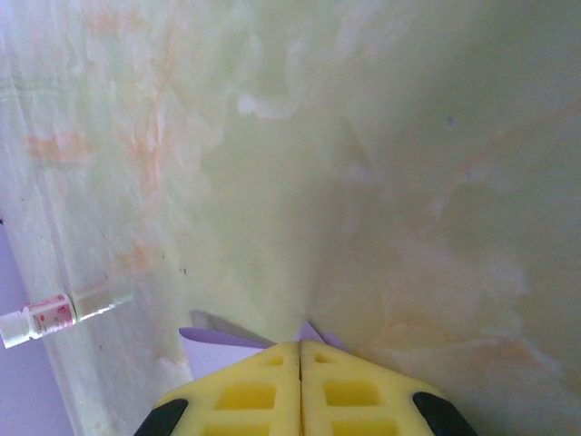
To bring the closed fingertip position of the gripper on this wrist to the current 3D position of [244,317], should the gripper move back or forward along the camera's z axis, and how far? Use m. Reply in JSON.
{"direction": "forward", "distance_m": 0.020}

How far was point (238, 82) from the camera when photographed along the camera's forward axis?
0.089m

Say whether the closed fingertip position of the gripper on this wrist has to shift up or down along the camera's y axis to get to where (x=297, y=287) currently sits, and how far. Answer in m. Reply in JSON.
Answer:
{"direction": "up", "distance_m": 0.019}

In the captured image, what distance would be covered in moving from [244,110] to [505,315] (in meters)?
0.072

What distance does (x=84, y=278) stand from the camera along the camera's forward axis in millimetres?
255

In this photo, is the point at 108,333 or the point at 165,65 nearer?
the point at 165,65

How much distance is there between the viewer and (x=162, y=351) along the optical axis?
0.174 meters

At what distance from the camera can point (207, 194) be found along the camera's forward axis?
11.1 cm

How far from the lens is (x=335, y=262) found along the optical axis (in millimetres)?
80

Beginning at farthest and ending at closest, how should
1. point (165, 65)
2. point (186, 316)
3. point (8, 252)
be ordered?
point (8, 252)
point (186, 316)
point (165, 65)

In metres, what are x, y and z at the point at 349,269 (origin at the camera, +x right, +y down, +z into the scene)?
(0.012, 0.011, 0.078)

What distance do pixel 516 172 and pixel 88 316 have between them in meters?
0.311

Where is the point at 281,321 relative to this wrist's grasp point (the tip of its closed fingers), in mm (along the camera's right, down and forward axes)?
(-5, -8, 7)

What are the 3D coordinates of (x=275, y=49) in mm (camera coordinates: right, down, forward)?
(-4, -37, 78)

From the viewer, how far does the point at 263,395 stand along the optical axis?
0.072m

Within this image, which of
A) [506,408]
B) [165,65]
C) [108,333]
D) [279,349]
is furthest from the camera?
[108,333]

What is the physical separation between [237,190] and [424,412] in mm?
69

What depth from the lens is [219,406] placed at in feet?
0.215

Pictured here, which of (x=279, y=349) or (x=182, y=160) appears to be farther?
(x=182, y=160)

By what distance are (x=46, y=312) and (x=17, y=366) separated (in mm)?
426

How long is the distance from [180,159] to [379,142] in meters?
0.075

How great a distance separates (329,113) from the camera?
0.235 feet

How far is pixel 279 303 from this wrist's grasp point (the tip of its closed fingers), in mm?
15

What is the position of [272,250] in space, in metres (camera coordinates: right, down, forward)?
(-0.005, 0.008, 0.095)

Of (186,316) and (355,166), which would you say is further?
(186,316)

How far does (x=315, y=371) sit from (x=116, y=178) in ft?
0.441

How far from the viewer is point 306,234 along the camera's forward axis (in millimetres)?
85
